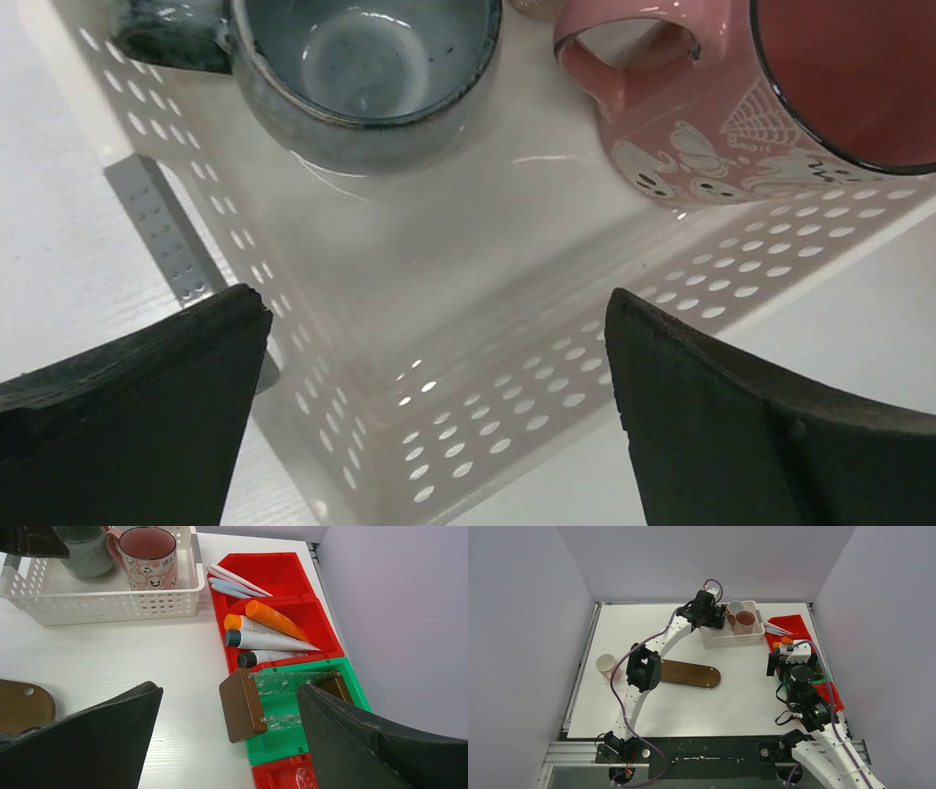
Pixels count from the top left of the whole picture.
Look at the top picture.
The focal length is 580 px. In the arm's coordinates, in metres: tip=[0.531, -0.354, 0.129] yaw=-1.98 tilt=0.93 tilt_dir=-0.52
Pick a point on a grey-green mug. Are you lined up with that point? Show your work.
Grey-green mug: pixel (365, 27)
Where the gripper would land if it went straight down: (409, 278)
Error right in the picture ≈ -0.020 m
Error up in the picture ≈ 0.108 m
Picture right, in the arm's axes = (cos(yaw), sin(yaw)) = (cos(-1.98), sin(-1.98)) = (-0.398, -0.917)
Picture up, in the arm's axes = (-sin(yaw), cos(yaw)) = (0.917, -0.398)
Move = error right * picture right + error up * picture up = -0.020 * (-0.398, -0.917) + 0.108 * (0.917, -0.398) = (0.107, -0.025) m
Goal = tip + move = (0.531, -0.354) + (0.107, -0.025) = (0.638, -0.379) m
Distance to move = sqrt(0.107^2 + (-0.025)^2) = 0.110 m
Lined up (within 0.02 m)? 0.110 >= 0.02, so no
